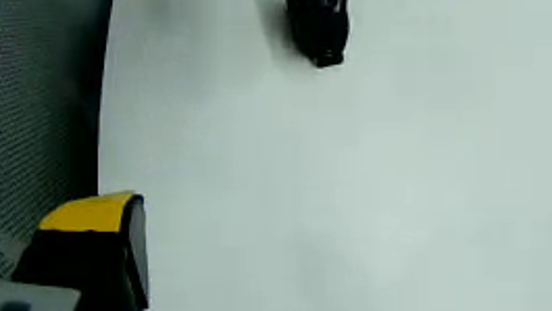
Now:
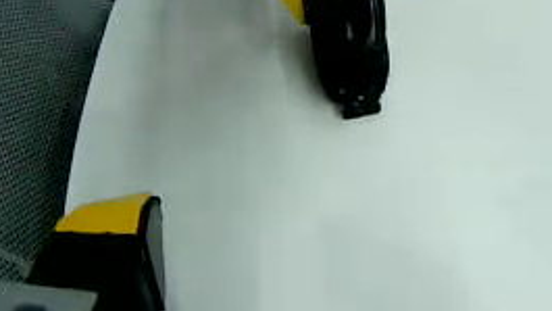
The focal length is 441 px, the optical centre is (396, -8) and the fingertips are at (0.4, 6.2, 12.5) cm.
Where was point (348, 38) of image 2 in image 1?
[324, 4]
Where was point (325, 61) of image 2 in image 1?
[304, 28]
